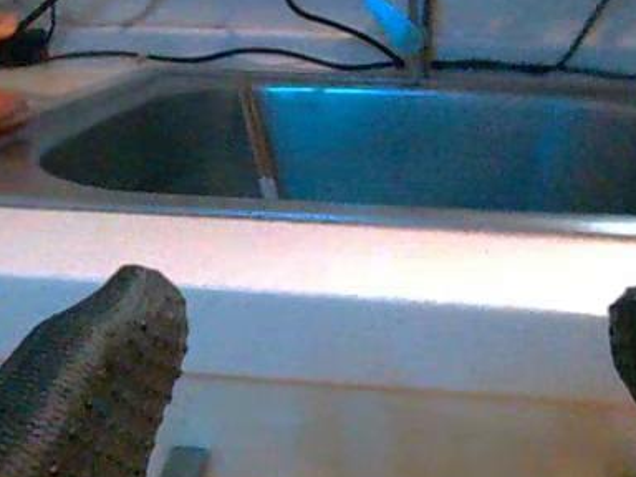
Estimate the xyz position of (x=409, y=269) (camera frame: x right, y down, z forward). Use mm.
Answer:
(35, 12, 252)

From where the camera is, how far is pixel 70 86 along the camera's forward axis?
24.01 inches

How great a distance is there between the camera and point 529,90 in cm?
63.9

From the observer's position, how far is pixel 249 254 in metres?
0.266

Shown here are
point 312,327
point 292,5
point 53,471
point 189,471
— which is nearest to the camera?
point 53,471

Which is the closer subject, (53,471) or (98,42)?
(53,471)

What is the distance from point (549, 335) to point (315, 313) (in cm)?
8.2

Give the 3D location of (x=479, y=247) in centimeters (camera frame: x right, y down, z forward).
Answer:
(6.7, 0.4, 27.1)

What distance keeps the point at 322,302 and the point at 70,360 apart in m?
0.164

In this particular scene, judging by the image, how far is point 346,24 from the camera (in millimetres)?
720

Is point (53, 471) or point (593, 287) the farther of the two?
point (593, 287)

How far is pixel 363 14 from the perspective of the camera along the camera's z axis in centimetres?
71.3

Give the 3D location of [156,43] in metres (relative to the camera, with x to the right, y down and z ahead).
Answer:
(-0.180, -0.218, 0.756)

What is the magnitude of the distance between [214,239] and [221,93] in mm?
395

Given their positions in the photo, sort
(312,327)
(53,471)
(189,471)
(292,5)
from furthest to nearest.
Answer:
1. (292,5)
2. (189,471)
3. (312,327)
4. (53,471)

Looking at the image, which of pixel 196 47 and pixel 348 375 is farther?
pixel 196 47

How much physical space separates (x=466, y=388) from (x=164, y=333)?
166 millimetres

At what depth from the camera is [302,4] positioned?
719 mm

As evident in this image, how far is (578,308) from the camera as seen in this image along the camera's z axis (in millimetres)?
223

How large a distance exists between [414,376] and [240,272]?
2.95 inches

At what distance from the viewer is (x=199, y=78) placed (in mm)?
669

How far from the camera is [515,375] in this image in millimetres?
231

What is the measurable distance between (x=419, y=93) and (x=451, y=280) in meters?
0.433
